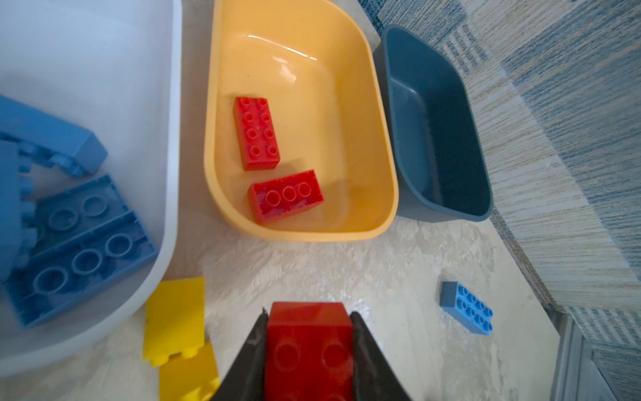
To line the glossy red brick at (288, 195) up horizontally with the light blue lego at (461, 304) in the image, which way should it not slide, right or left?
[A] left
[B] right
A
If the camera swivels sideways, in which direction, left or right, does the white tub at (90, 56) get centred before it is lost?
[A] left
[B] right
A
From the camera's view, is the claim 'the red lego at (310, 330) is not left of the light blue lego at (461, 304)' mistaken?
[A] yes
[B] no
A
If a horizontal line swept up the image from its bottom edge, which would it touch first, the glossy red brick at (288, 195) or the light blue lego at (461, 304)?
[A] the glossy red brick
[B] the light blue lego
B
